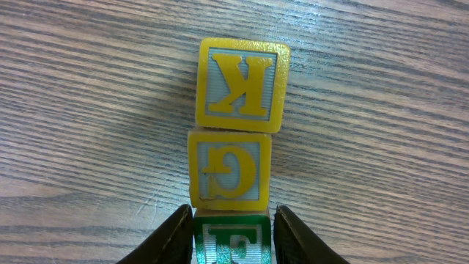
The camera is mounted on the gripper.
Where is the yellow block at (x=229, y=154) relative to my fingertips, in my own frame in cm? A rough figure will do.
left by 0, up by 3, forward by 0

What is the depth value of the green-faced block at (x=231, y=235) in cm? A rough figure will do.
9

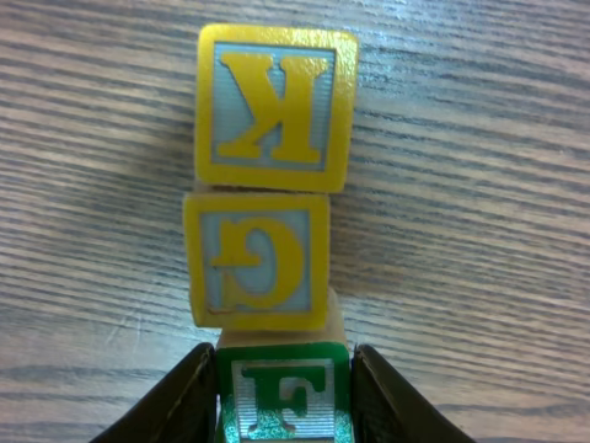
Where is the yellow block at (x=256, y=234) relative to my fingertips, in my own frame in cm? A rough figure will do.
left by 0, up by 3, forward by 0

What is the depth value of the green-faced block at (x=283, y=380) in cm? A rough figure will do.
8

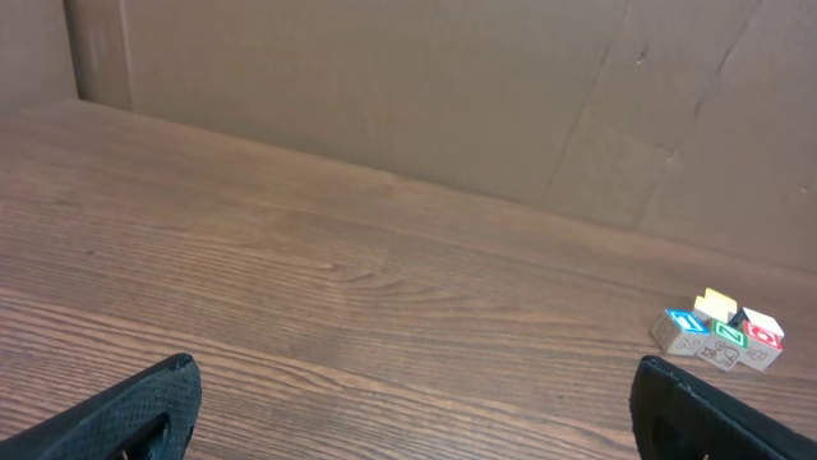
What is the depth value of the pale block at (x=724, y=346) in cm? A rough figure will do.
38

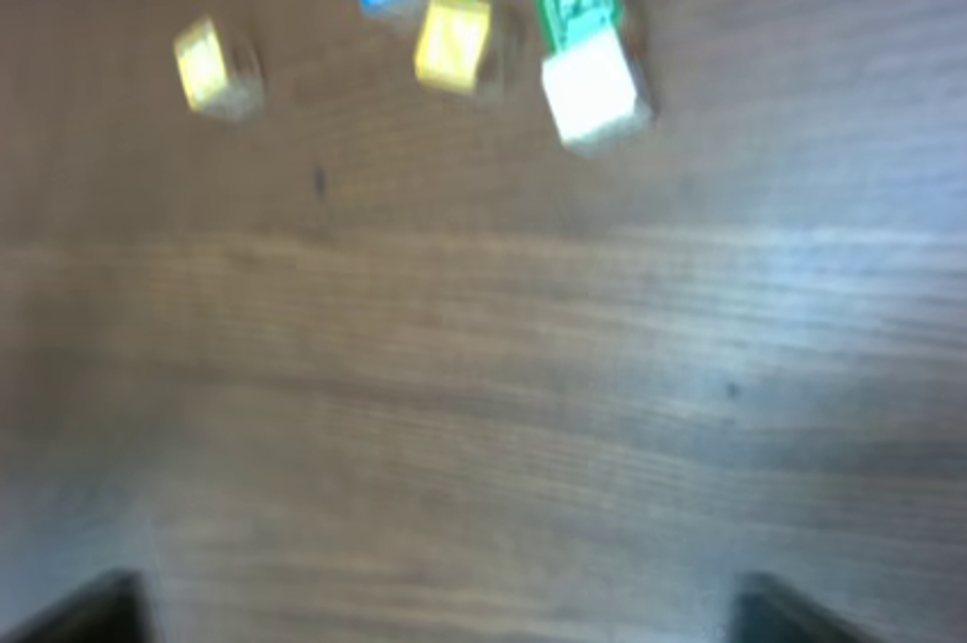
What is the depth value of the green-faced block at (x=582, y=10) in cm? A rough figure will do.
27

